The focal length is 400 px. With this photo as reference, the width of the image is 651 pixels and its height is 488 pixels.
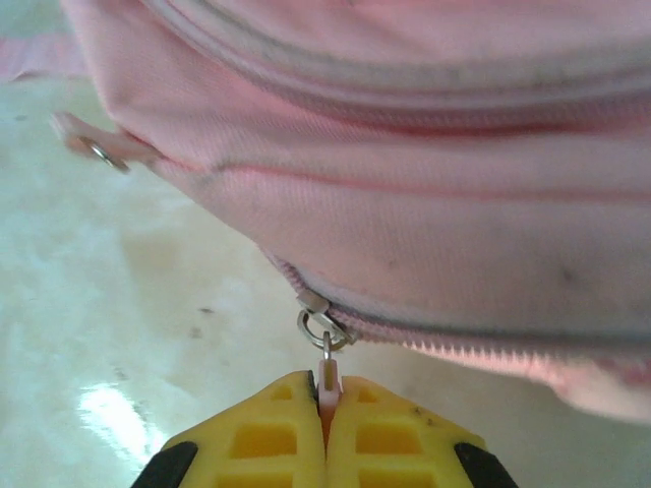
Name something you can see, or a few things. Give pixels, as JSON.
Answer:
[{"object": "small metal ring", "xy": [322, 330]}]

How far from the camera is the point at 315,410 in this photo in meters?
0.075

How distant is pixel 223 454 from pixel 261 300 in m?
0.088

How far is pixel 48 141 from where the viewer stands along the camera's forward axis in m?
0.183

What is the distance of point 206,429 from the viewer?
0.068 m

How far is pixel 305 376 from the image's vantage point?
91 mm

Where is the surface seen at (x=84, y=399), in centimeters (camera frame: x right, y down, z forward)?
(-8.7, 5.5, 14.4)

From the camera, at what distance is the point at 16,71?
0.200 m

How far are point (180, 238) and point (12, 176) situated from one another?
91mm

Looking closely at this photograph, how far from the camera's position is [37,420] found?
0.470 ft

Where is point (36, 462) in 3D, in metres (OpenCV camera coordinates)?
(-0.101, 0.075, 0.139)

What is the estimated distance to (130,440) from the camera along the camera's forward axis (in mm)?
137

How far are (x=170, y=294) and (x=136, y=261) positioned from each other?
0.069ft

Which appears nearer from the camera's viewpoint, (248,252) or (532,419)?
(532,419)

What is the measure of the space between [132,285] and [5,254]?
0.202 ft

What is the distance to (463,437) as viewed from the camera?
2.55 inches

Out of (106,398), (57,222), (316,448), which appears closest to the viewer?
(316,448)

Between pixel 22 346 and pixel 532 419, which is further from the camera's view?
pixel 22 346
